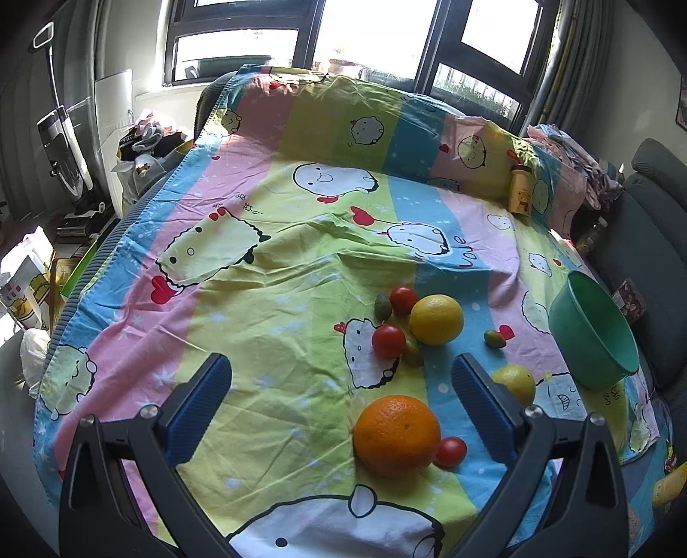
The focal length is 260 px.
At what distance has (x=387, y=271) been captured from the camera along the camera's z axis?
305mm

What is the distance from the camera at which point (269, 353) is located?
0.704 feet

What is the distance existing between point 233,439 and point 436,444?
0.149 metres

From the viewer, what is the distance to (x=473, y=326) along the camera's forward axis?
11.70 inches

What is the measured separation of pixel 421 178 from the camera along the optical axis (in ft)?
1.973

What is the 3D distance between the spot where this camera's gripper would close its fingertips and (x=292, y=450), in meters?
0.099

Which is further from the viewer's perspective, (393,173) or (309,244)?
(393,173)

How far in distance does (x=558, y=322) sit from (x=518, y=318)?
7.1cm

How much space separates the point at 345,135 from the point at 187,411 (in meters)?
0.608

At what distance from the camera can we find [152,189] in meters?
0.357

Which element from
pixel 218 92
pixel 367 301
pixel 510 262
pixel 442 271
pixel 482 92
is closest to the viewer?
pixel 367 301

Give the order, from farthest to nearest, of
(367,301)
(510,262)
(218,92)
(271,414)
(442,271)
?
1. (218,92)
2. (510,262)
3. (442,271)
4. (367,301)
5. (271,414)

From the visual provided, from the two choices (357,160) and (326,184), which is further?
(357,160)

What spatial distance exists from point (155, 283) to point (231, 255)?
0.323 feet

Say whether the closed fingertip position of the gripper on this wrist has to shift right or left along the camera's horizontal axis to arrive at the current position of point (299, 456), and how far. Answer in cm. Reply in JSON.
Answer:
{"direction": "left", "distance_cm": 3.2}

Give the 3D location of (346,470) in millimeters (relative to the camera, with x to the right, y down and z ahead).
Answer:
(1, 124, 140)

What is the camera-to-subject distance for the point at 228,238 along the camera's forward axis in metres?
0.313

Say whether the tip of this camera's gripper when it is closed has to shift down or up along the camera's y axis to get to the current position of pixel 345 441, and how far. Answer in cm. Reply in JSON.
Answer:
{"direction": "down", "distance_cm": 7.5}

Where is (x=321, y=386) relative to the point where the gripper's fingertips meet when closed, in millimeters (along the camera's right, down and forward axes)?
(-17, 45, 57)

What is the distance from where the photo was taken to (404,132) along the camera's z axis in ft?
1.784

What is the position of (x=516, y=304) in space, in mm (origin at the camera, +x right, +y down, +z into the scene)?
(244, 33, 316)

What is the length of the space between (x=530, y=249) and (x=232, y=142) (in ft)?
2.242

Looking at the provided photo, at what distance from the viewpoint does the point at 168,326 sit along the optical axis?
0.202 m

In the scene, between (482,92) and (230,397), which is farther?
(482,92)

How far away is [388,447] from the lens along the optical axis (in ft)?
0.469

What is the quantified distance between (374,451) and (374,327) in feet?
0.453

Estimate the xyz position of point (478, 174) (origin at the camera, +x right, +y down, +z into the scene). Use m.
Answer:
(0.348, -0.278, 0.584)
